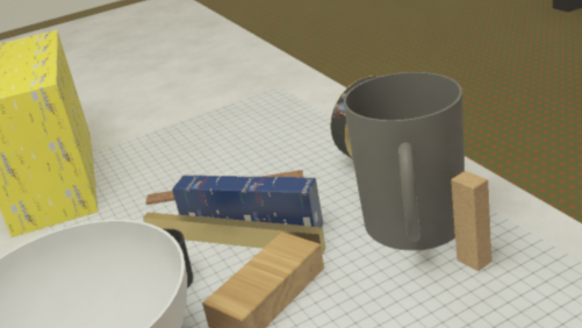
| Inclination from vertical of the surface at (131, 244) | 13° |
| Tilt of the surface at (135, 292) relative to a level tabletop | 53° |
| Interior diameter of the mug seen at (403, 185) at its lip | 8.7 centimetres |
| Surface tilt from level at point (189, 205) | 90° |
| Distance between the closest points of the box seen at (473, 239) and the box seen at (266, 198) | 11.6 centimetres |
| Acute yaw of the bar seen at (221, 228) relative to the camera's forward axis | 65° |
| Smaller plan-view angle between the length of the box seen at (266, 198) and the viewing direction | 68° |
